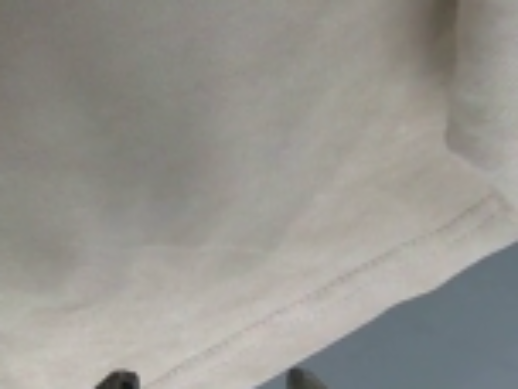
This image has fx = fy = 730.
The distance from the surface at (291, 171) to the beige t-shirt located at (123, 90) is four centimetres.
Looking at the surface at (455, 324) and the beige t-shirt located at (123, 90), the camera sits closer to the beige t-shirt located at (123, 90).
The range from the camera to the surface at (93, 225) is fifteen centimetres.
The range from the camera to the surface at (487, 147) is fourteen centimetres.
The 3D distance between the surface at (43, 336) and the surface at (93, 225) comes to three centimetres.
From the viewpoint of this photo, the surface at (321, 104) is fifteen centimetres away.
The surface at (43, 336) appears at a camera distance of sixteen centimetres.
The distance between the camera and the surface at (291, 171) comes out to sixteen centimetres.
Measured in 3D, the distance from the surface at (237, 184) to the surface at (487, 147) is five centimetres.
